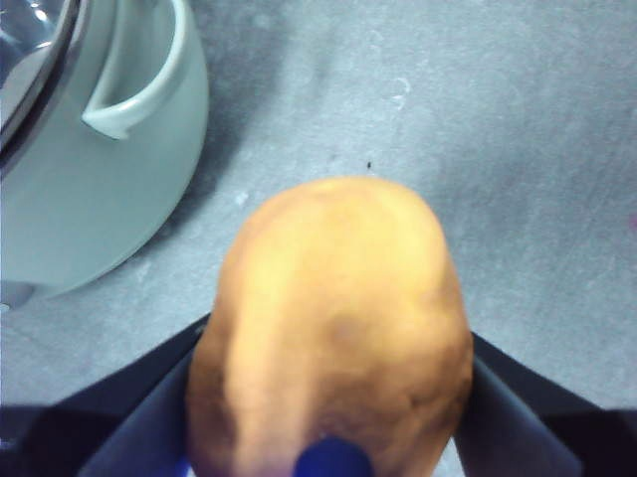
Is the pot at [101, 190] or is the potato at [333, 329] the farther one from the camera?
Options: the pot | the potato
the pot
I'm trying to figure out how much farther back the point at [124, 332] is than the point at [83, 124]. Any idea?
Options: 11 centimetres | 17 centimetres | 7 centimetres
11 centimetres
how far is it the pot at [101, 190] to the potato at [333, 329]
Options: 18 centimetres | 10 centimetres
18 centimetres
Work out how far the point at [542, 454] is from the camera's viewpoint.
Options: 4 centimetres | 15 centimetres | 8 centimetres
8 centimetres
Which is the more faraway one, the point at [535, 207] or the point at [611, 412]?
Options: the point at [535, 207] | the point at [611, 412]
the point at [535, 207]
